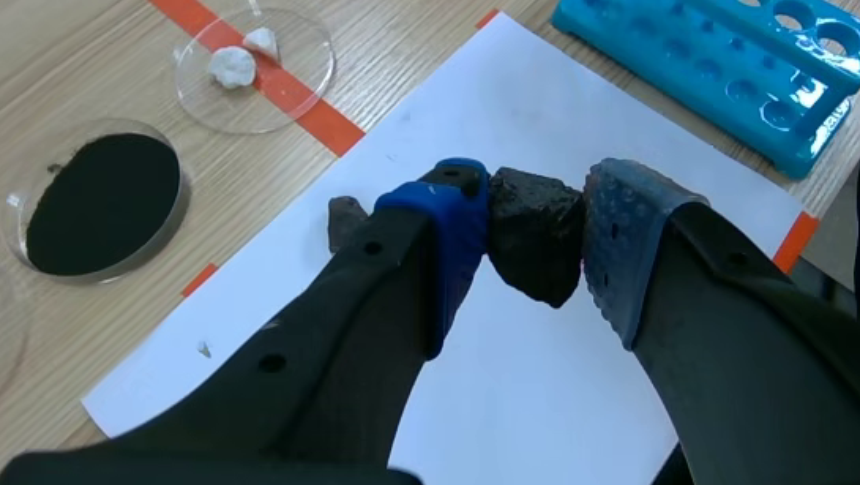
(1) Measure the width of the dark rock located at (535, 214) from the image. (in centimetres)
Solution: 2.1 cm.
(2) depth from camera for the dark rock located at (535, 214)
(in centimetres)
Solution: 13.9 cm.
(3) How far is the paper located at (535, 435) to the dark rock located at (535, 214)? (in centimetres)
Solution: 16.4 cm.
